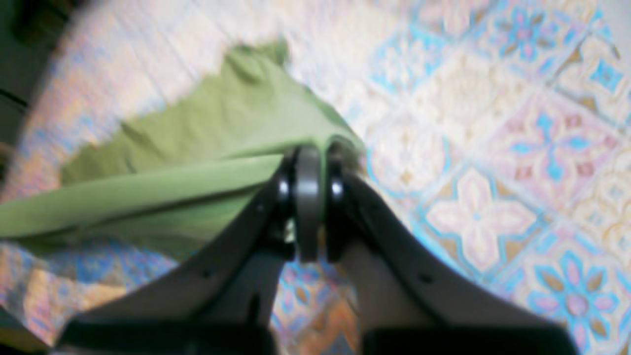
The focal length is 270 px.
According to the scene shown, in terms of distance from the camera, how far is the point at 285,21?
0.461 meters

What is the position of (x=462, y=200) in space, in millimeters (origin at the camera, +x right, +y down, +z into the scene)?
(140, 22, 257)

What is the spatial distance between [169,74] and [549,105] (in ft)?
2.012

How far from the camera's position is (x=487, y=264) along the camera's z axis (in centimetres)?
23.3

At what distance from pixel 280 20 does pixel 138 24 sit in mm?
486

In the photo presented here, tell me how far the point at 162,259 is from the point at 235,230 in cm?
35.2

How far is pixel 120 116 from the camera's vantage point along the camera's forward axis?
1.865 ft

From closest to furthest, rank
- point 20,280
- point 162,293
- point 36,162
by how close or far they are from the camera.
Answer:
1. point 162,293
2. point 20,280
3. point 36,162

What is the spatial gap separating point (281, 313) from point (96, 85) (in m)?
0.748

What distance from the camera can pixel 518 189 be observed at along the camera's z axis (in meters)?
0.243

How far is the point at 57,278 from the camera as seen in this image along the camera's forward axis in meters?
0.464

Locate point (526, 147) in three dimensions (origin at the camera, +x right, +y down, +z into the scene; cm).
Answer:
(19.8, -2.8, 25.1)

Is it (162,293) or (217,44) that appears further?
(217,44)

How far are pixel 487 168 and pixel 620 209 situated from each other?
0.097 meters

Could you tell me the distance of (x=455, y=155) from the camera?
0.900 ft

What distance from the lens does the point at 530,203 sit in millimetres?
235

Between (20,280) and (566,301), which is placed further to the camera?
(20,280)

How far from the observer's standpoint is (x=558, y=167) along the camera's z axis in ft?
0.776

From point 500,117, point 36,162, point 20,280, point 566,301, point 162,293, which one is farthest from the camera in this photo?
point 36,162

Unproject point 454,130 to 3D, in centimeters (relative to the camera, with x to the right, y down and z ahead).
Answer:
(14.6, -4.9, 28.3)

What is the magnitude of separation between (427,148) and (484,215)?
3.38 inches

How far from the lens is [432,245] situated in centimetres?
25.4

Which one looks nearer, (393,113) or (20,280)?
(393,113)
